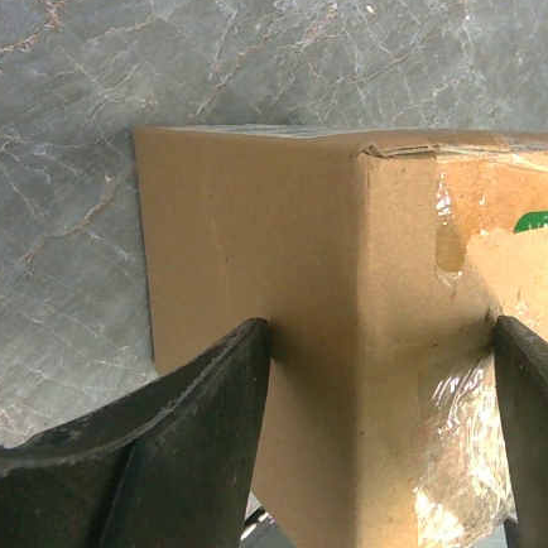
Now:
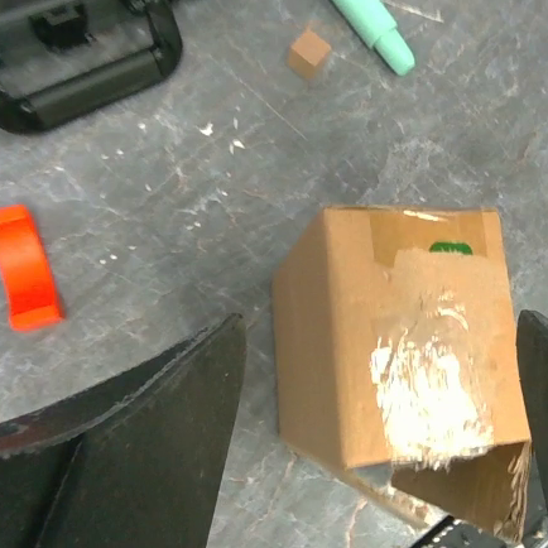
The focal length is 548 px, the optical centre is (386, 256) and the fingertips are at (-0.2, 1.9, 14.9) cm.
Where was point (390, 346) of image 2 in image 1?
[435, 417]
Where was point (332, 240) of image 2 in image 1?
[370, 234]
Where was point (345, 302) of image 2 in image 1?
[377, 356]
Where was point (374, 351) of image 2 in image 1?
[414, 429]
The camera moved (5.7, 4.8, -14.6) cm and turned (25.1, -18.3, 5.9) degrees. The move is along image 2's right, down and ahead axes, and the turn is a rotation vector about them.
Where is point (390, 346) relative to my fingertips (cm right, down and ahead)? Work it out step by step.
Match in image 1: (435, 417)
Lens distortion: small
Without the rotation = (435, 417) rotated by (-25.1, 18.3, -5.9) degrees = (712, 762)
Parallax in y = 762 - 346 = 416 px
Pixels from centre = 762 - 256 = 506 px
Depth = (focal length × move down - pixels from centre × move ahead) / parallax = (548 × 4.8 - 506 × (-14.6)) / 416 = (2630.4 - (-7387.6)) / 416 = 10018 / 416 = 24.1 cm
Right of the camera = (x - centre x) × depth / focal length = (390 - 386) × 24.1 / 548 = 0.2 cm
Down from the camera = (y - centre y) × depth / focal length = (346 - 256) × 24.1 / 548 = 4.0 cm
Offset = (right, down, depth) - fingertips = (0.2, 4.0, 24.1) - (-0.2, 1.9, 14.9) = (0.4, 2.1, 9.2) cm
Is that point where the fingertips would close? no
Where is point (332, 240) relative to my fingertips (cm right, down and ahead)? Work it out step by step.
Match in image 1: (370, 234)
Lens distortion: small
Without the rotation = (370, 234) rotated by (-25.1, 18.3, -5.9) degrees = (570, 485)
Parallax in y = 485 - 240 = 245 px
Pixels from centre = 485 - 256 = 229 px
Depth = (focal length × move down - pixels from centre × move ahead) / parallax = (548 × 4.8 - 229 × (-14.6)) / 245 = (2630.4 - (-3343.4)) / 245 = 5973.8 / 245 = 24.4 cm
Right of the camera = (x - centre x) × depth / focal length = (332 - 386) × 24.4 / 548 = -2.4 cm
Down from the camera = (y - centre y) × depth / focal length = (240 - 256) × 24.4 / 548 = -0.7 cm
Offset = (right, down, depth) - fingertips = (-2.4, -0.7, 24.4) - (-0.2, 1.9, 14.9) = (-2.2, -2.6, 9.5) cm
Is that point where the fingertips would close? no
